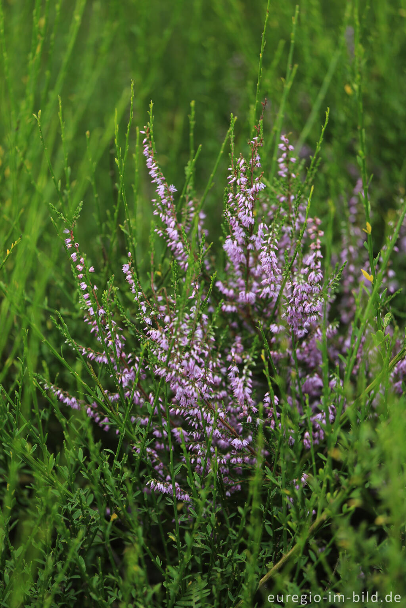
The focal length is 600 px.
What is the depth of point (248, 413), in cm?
35.5
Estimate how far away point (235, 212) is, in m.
0.36
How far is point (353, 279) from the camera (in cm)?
45.8
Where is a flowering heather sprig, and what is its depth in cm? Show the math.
Pixel: (168, 207)
Opposite edges: (144, 131), (186, 267)
Apparent span = sqrt((186 - 144)^2 + (267 - 131)^2) = 142 px
Physical span ≈ 9.0 cm
Distance = focal length * physical span / apparent span = 600 * 9.0 / 142 = 38.0 cm
